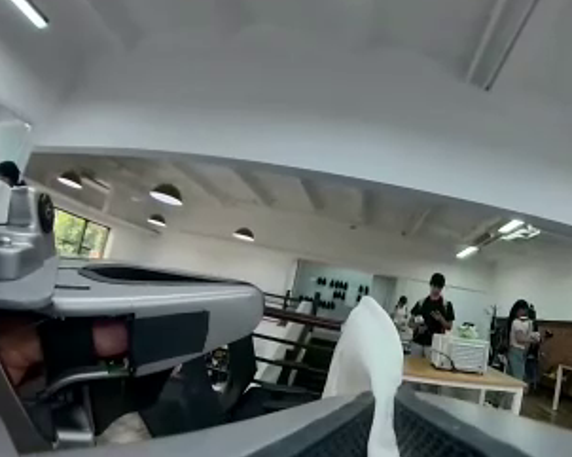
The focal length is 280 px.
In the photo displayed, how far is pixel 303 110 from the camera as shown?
2.458 metres

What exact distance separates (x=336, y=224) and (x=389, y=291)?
1.685m

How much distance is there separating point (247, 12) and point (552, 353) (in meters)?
6.672

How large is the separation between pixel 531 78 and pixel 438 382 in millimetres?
2792

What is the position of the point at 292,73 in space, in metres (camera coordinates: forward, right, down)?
(2.590, -0.007, -1.441)

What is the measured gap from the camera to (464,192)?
1935 millimetres

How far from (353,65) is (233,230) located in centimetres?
439.8

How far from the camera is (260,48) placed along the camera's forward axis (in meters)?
2.767

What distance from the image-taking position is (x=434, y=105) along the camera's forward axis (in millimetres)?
2169

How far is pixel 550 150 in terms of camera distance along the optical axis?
1.789 m

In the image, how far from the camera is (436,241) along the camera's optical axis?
5000 millimetres

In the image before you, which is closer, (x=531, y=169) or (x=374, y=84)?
(x=531, y=169)

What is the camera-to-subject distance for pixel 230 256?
621.9 cm

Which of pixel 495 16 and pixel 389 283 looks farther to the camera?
pixel 389 283

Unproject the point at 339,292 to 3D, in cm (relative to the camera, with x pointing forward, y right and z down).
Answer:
(540.6, 99.8, 124.7)

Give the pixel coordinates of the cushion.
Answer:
(377,383)

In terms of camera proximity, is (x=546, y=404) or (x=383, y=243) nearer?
(x=546, y=404)

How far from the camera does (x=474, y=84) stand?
6.953 feet
